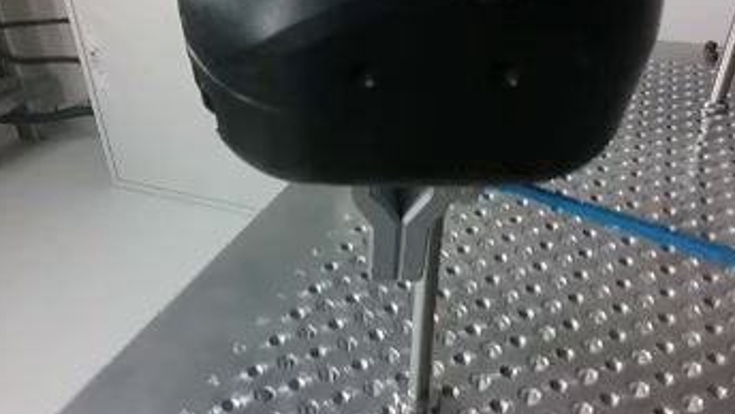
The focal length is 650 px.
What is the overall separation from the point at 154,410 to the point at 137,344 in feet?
0.134

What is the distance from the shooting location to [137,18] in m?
1.403

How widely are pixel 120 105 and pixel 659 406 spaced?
1504 mm

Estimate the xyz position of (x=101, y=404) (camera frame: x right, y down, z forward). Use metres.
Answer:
(-0.108, 0.080, 0.260)

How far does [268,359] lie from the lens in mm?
282

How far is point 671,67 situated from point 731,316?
0.336m

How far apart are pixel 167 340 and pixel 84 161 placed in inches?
66.91

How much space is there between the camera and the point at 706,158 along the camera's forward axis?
440mm

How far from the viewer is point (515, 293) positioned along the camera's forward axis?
32.3 cm

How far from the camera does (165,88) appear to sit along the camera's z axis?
4.841ft

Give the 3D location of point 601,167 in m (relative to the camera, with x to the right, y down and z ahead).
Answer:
(0.152, -0.026, 0.431)

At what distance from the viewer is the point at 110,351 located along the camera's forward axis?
120.8 centimetres

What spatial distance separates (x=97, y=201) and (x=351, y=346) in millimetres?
1516

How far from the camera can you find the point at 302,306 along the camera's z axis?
1.027ft

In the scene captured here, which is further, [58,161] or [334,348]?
[58,161]

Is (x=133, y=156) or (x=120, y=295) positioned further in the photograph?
(x=133, y=156)

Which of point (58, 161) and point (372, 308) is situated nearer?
point (372, 308)

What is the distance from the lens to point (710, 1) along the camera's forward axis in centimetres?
89.9

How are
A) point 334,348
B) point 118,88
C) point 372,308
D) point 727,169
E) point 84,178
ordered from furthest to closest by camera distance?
point 84,178, point 118,88, point 727,169, point 372,308, point 334,348

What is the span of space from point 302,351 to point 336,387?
26mm

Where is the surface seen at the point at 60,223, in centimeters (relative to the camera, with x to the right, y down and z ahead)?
(-74.7, 3.9, 156.3)

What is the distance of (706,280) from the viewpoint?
0.336 m

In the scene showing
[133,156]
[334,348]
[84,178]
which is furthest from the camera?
[84,178]
